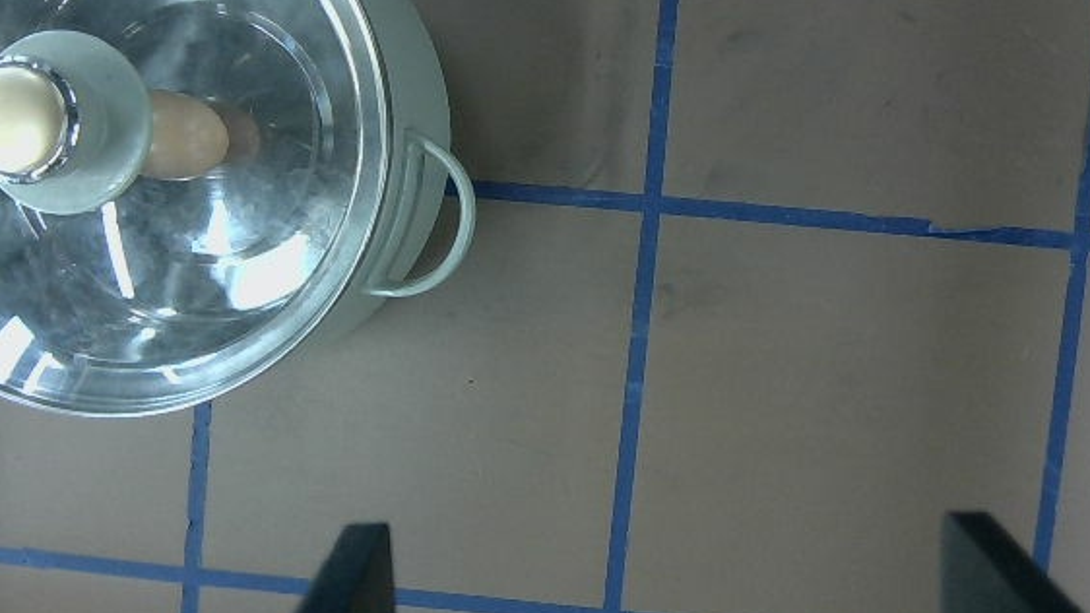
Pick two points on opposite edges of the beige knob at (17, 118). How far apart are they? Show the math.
Physical span ≈ 3.7 cm
Endpoints: (17, 66), (17, 173)
Span in the image = 173 - 66 = 107 px
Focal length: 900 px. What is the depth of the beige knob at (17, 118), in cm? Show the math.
Depth = focal length × physical span / span in the image = 900 × 3.7 / 107 = 31.1 cm
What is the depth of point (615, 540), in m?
0.51
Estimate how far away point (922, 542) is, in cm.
50.2
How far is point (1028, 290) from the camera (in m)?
0.49
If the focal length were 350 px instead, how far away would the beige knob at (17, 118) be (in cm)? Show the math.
Depth = focal length × physical span / span in the image = 350 × 3.7 / 107 = 12.1 cm
